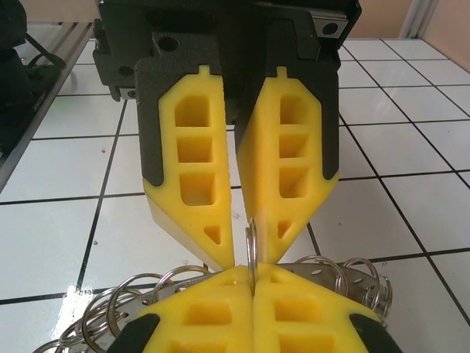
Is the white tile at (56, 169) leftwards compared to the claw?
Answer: Yes
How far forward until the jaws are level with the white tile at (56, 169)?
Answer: About 8.9 inches
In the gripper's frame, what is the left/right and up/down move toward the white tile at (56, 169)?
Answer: Left by 8.3 inches, down by 2.9 inches
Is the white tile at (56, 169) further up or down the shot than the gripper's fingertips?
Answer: Up
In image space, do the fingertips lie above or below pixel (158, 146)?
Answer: Below
